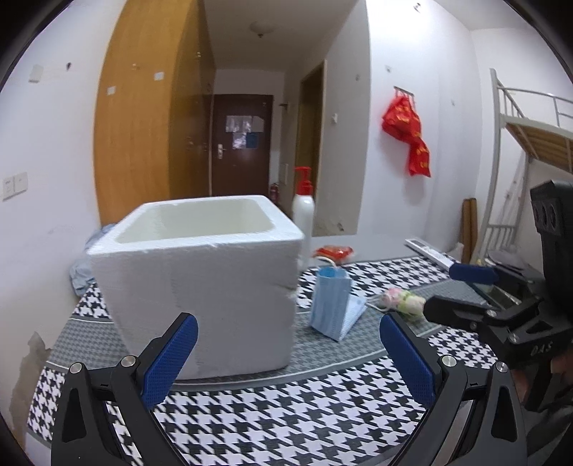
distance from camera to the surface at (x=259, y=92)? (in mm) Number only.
3069
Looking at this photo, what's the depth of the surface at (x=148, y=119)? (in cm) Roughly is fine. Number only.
97
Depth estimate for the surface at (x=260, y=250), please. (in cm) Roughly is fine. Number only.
16
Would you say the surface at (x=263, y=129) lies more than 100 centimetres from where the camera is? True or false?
True
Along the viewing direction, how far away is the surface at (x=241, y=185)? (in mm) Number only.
3696
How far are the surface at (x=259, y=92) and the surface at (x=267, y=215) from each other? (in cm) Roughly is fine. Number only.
393
